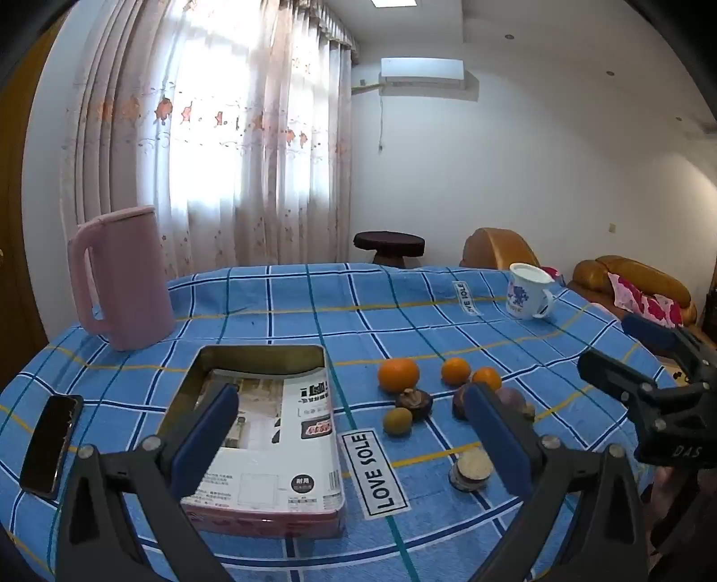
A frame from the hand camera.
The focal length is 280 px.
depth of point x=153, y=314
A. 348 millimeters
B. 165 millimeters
A
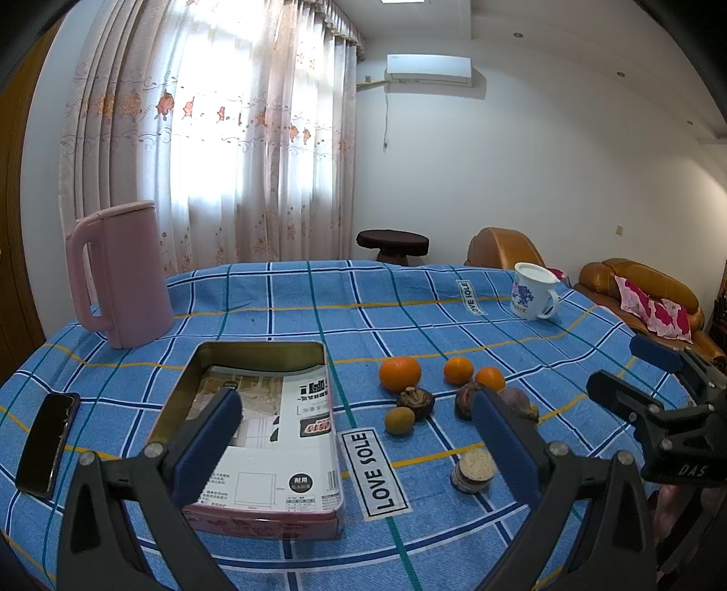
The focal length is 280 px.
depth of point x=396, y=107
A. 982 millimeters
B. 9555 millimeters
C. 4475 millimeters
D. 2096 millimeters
D
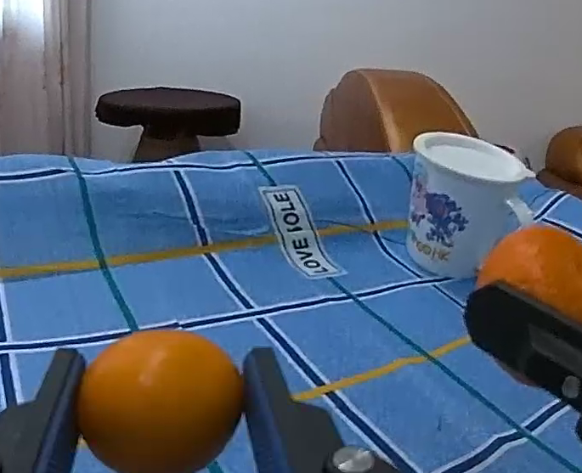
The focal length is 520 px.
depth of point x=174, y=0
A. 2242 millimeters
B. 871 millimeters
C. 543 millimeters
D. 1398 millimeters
A
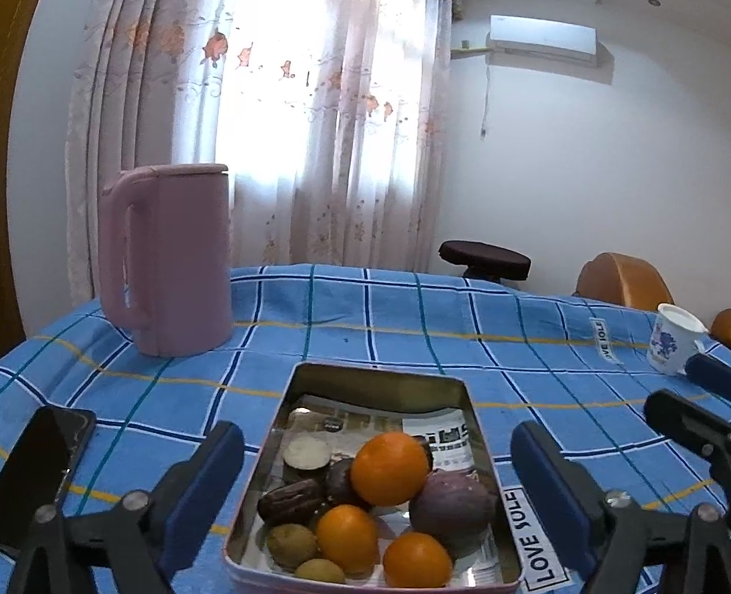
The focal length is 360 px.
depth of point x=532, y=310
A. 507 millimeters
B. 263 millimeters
A
